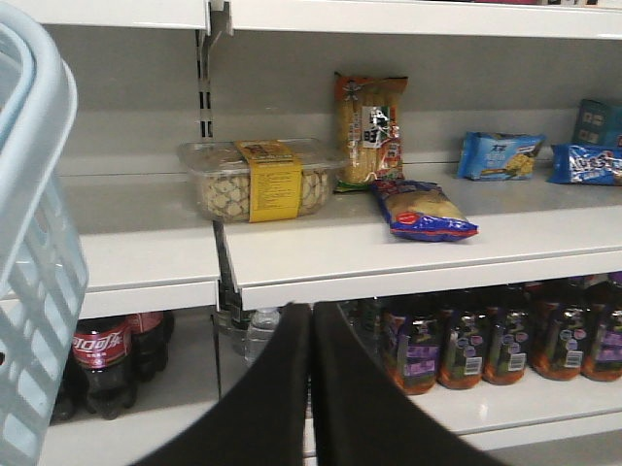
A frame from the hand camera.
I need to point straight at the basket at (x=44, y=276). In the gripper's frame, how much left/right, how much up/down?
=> 11.4 centimeters to the left; 2.6 centimeters down.
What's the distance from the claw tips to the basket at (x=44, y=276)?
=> ~14.3 centimeters.
